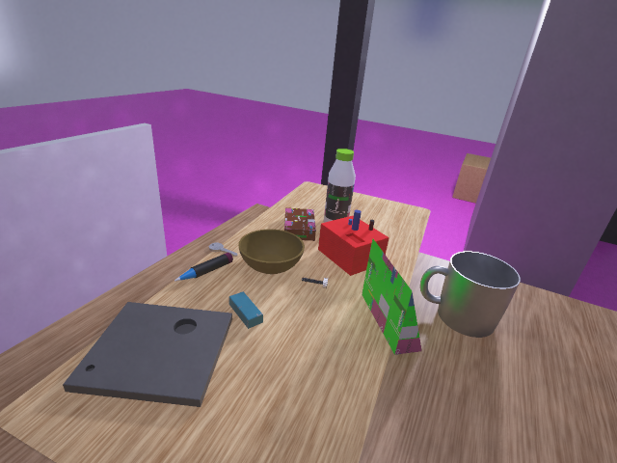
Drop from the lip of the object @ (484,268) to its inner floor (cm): 7.0
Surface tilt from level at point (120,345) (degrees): 0
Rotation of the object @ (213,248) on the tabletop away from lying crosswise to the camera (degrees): 38
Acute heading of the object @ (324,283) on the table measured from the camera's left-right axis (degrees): 11
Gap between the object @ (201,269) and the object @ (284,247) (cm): 1.6
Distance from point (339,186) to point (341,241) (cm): 13.1
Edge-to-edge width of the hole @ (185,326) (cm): 2.5
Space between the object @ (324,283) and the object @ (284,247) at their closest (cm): 2.0
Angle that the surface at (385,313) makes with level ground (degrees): 90
